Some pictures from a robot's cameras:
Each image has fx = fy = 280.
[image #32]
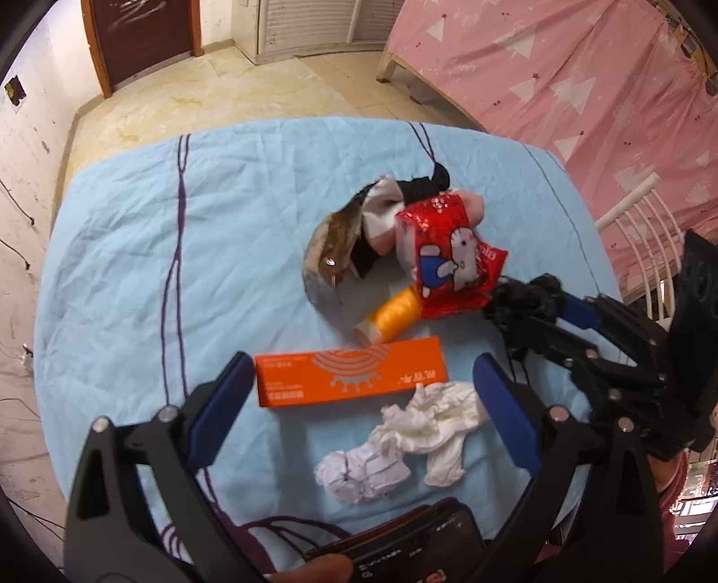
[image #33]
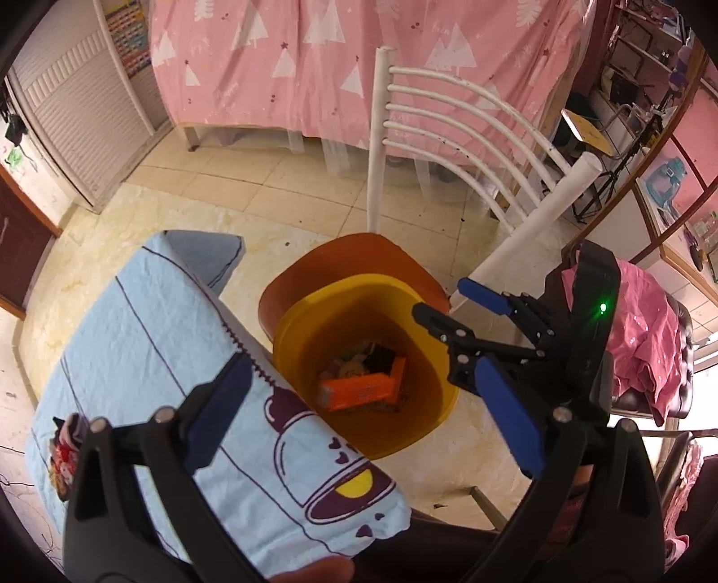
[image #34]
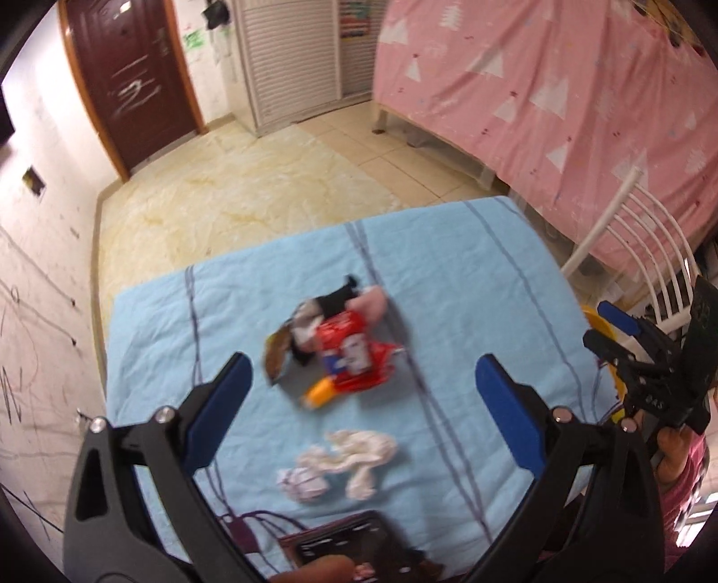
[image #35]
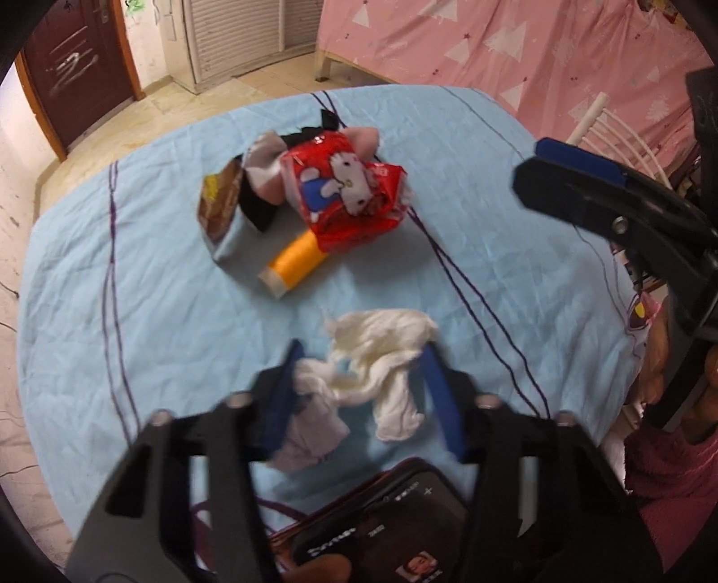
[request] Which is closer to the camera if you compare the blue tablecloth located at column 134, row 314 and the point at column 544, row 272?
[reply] The blue tablecloth located at column 134, row 314.
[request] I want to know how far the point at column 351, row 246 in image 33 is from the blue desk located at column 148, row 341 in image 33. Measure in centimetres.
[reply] 49.9 centimeters.
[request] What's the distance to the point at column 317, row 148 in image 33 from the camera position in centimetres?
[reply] 138.3 centimeters.
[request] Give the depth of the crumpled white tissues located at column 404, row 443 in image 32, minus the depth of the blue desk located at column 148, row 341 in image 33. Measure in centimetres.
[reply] -10.8 centimeters.
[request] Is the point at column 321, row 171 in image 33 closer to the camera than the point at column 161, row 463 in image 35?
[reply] No.
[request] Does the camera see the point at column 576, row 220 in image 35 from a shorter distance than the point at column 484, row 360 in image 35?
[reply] Yes.
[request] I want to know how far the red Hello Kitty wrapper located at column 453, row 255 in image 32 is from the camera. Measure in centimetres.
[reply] 12.7 centimeters.
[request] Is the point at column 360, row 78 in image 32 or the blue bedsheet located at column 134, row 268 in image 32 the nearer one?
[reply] The blue bedsheet located at column 134, row 268 in image 32.
